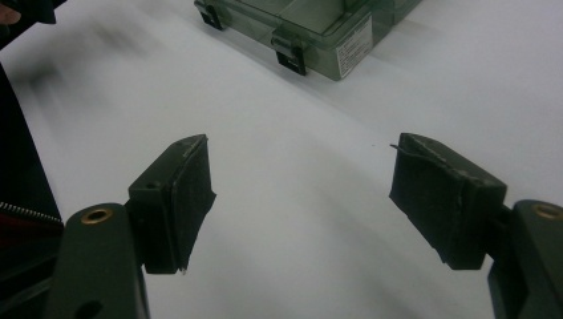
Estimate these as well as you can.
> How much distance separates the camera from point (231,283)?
~15.8 cm
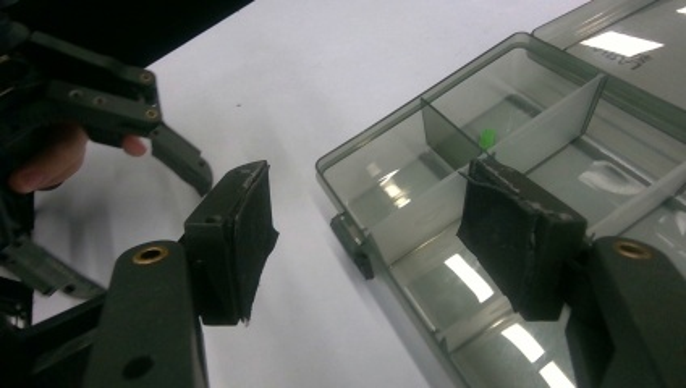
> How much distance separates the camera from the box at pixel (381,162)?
~19.3 cm
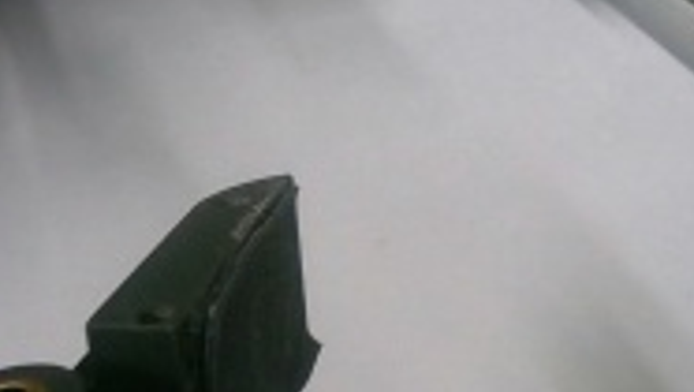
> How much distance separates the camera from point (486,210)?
~18.3 cm
